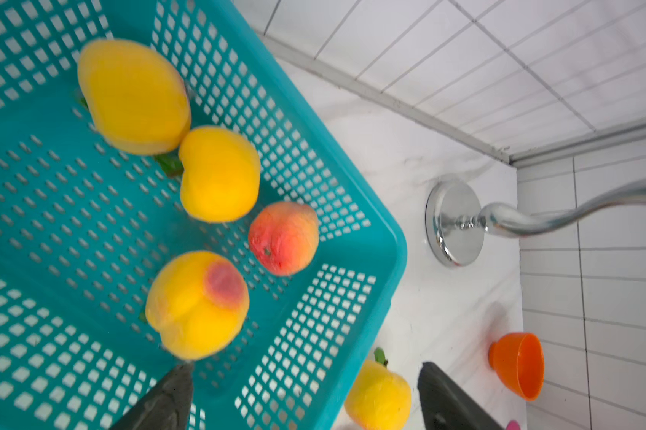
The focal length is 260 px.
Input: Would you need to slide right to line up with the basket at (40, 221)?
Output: No
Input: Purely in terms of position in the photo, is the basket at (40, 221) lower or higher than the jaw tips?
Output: Higher
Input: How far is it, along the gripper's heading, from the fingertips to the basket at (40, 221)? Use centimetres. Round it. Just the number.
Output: 12
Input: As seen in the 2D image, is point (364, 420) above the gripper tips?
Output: No
